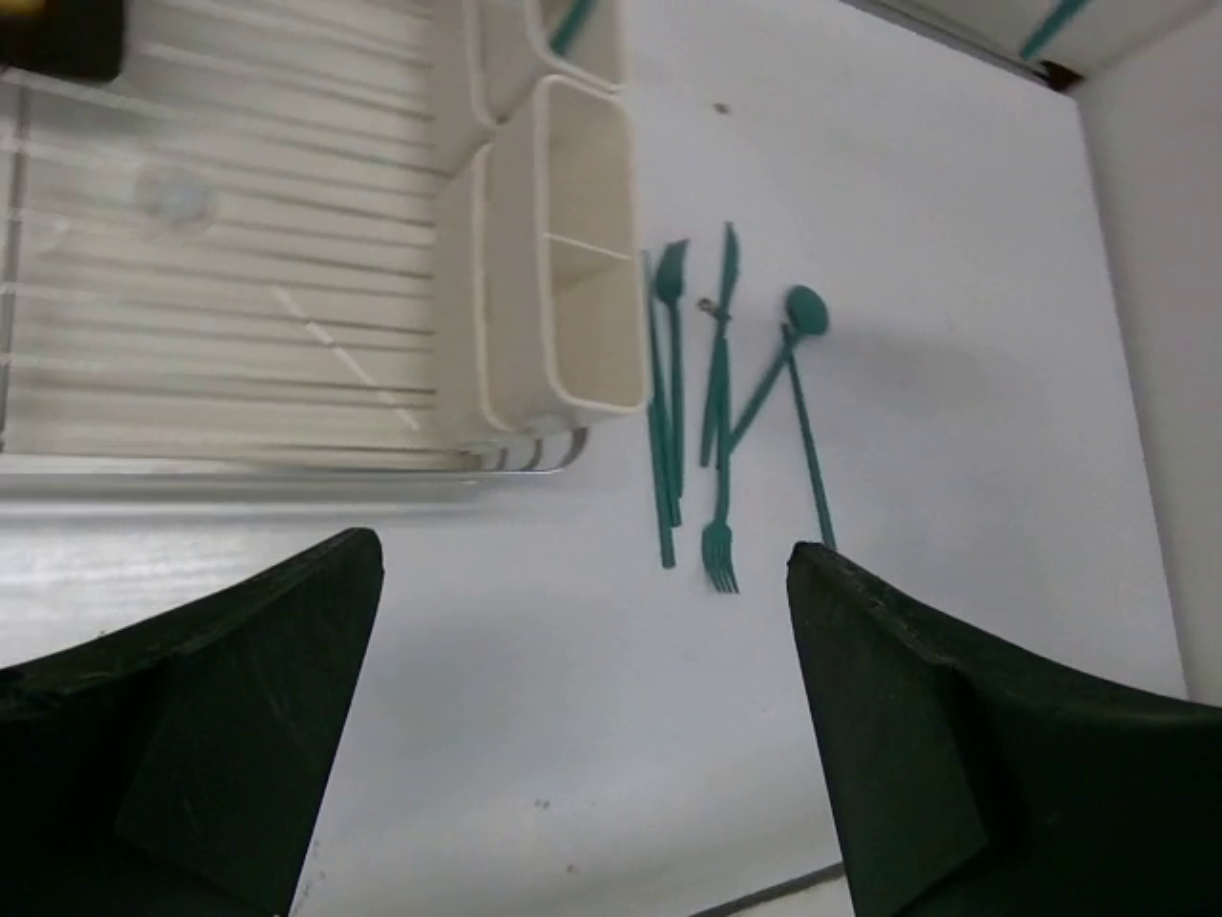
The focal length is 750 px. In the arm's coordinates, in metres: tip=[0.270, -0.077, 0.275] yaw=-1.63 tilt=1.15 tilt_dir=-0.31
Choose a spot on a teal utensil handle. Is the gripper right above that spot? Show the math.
Teal utensil handle: pixel (791, 339)
Spot straight below the gripper: (342, 590)
Offset right in the picture: about 0.307 m
Offset up in the picture: about 0.195 m
Picture right, in the arm's axes = (cos(yaw), sin(yaw)) = (cos(-1.63), sin(-1.63)) = (-0.059, -0.998)
Picture up, in the arm's axes = (-sin(yaw), cos(yaw)) = (0.998, -0.059)
Move = offset right * picture right + offset up * picture up = 0.307 * (-0.059, -0.998) + 0.195 * (0.998, -0.059) = (0.176, -0.318) m
Goal = tip + move = (0.270, -0.077) + (0.176, -0.318) = (0.446, -0.395) m
Distance to move = sqrt(0.176^2 + (-0.318)^2) = 0.363 m
Lined up (within 0.02 m)? 0.363 >= 0.02, so no
